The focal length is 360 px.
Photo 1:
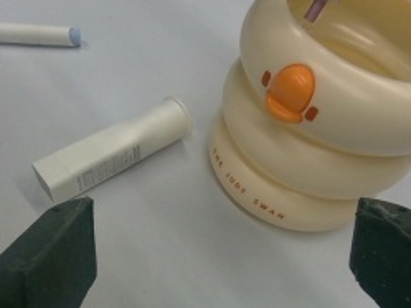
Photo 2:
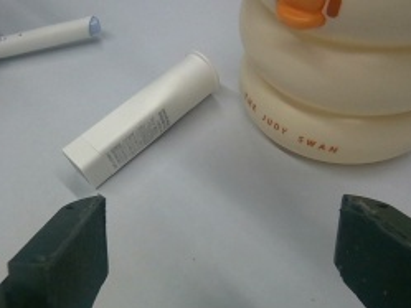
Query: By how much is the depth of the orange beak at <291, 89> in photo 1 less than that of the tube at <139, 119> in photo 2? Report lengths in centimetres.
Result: 4.6 cm
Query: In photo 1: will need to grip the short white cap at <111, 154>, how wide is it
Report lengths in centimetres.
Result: 2.4 cm
